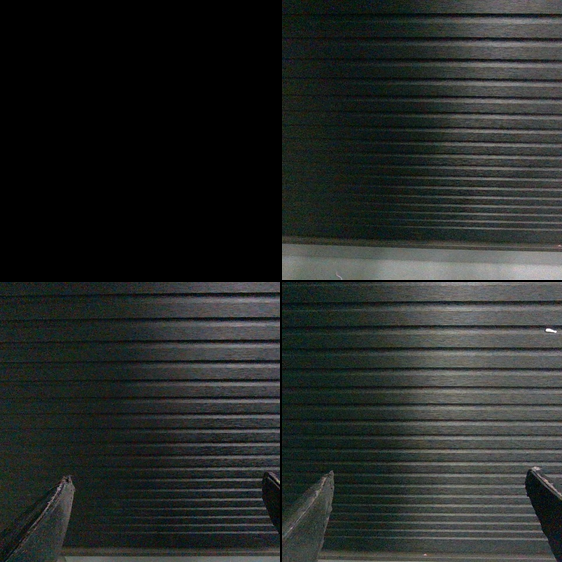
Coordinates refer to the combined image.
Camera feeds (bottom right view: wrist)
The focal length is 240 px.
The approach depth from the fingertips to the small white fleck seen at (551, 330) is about 19.0 centimeters.
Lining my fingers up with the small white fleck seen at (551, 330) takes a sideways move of 14.2 centimeters to the right.
